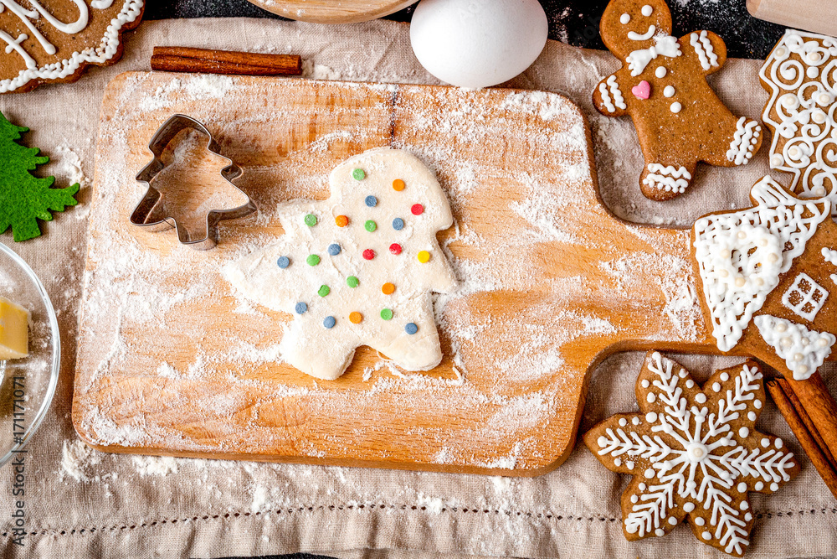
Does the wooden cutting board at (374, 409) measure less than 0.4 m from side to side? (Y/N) Y
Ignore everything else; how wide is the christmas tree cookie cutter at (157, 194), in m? Something like 0.051 m.
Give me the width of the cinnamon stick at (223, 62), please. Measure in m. About 0.010 m.
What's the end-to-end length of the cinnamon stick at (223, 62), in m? I'd say 0.071 m.
